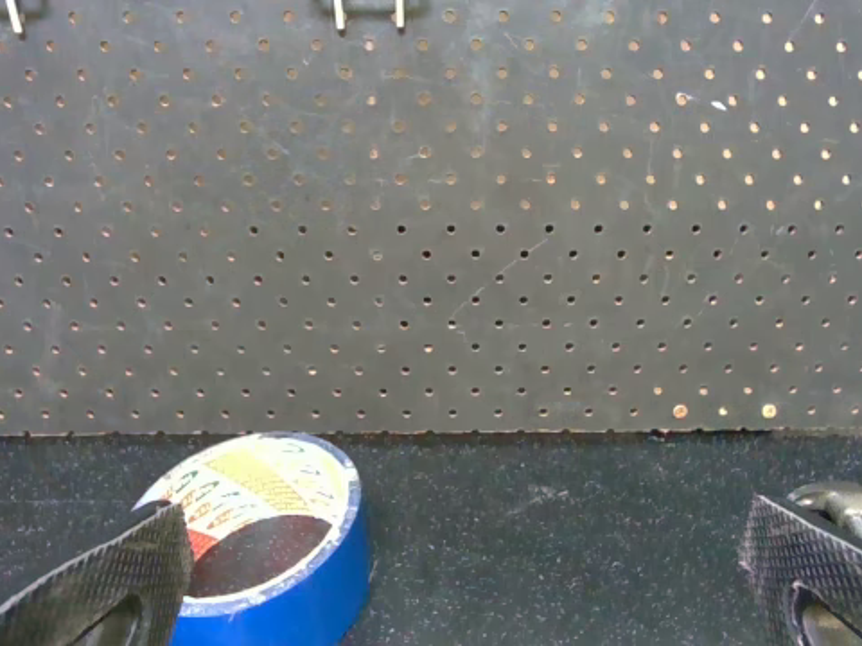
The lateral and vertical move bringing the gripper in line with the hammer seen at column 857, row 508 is 179 mm to the right and 129 mm down.
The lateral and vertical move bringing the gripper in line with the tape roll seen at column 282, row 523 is 89 mm to the left and 136 mm down.
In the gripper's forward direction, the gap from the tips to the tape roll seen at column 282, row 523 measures 123 mm.
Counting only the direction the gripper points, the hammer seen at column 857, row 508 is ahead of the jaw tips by 130 mm.
